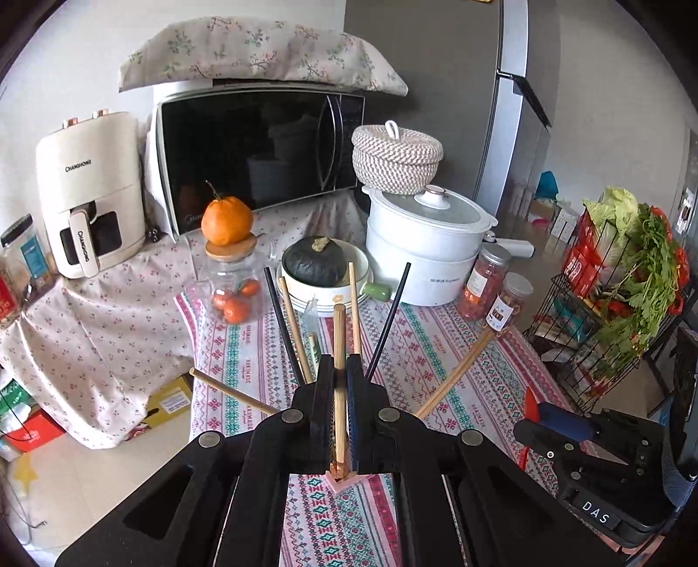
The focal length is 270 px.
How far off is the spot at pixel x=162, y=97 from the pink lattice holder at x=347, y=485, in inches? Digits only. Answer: 22.4
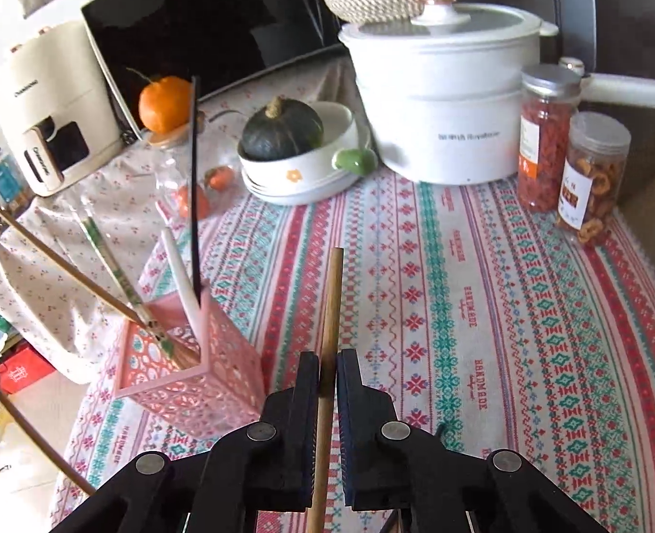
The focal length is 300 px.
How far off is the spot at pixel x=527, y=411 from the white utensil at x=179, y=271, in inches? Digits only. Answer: 10.3
